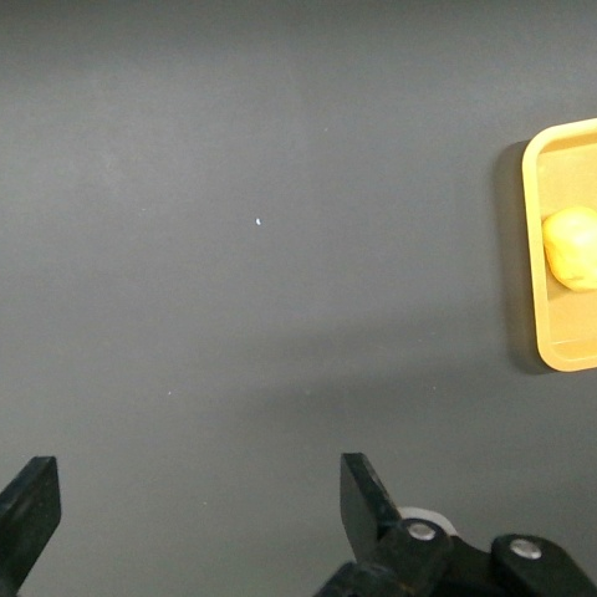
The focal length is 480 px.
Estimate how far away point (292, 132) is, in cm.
51.3
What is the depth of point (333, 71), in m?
0.503
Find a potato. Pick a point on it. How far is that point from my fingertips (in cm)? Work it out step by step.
Where the fingertips would meet: at (201, 486), depth ~ 16.4 cm
Potato: at (582, 248), depth ~ 48.2 cm
Ahead = object depth - fingertip depth = 48.2 - 16.4 = 31.8 cm
Right of the fingertips ~ 36.4 cm
Down from the fingertips ~ -11.8 cm
Total distance = sqrt(ahead**2 + right**2 + down**2) = sqrt(31.8**2 + 36.4**2 + (-11.8)**2) = 49.8 cm
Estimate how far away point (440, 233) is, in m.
0.530
